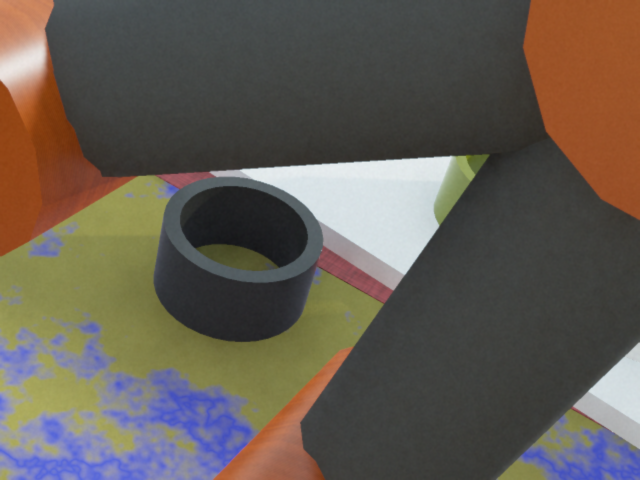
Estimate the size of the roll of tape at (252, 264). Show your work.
Physical size ≈ 9.1 cm
Endpoints: (160, 236), (311, 282)
Apparent size = √((311 − 160)² + (282 − 236)²) = 158 px
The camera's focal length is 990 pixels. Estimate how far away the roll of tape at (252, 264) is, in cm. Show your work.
Distance from the camera = focal length × physical size ÷ apparent size = 990 × 9.1 ÷ 158 = 57.0 cm
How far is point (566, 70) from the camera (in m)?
0.203
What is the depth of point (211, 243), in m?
0.633
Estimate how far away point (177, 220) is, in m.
0.569
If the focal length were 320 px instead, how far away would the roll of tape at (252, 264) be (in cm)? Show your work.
Distance from the camera = focal length × physical size ÷ apparent size = 320 × 9.1 ÷ 158 = 18.4 cm
